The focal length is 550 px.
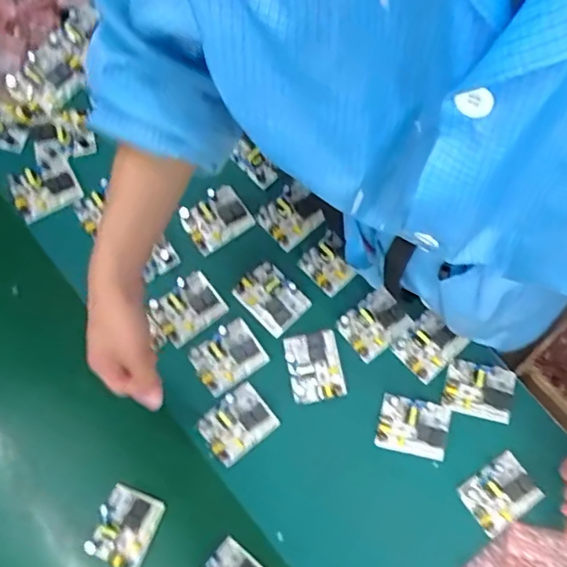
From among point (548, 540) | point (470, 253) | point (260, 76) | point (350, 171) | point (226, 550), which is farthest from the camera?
point (226, 550)

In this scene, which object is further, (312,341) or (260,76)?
(312,341)

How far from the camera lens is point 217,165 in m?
0.50

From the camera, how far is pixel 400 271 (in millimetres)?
536

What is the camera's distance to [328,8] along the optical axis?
0.884 ft

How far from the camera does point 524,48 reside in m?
0.23

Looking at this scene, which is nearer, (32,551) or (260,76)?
(260,76)

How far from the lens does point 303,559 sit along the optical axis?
0.69 meters

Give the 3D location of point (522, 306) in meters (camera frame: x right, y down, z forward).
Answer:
(0.261, 0.025, 0.568)

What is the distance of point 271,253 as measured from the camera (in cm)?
73.9

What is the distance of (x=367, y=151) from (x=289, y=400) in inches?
18.31

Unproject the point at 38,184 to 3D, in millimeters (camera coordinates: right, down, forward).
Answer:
(-317, -127, 778)

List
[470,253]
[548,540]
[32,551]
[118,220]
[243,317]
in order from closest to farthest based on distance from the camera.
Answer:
1. [470,253]
2. [118,220]
3. [548,540]
4. [243,317]
5. [32,551]

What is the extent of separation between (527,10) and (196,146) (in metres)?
0.29

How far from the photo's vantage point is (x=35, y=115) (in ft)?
2.68

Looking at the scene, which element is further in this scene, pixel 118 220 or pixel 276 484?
pixel 276 484

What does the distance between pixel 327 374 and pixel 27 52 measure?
602 millimetres

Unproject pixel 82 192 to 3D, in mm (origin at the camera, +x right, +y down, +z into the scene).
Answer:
(-262, -119, 780)

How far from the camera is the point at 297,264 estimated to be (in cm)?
72.9

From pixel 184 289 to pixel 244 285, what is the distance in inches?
2.96

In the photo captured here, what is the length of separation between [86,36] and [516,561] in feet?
2.92

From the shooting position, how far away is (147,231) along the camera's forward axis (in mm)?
502

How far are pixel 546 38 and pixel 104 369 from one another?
1.514ft
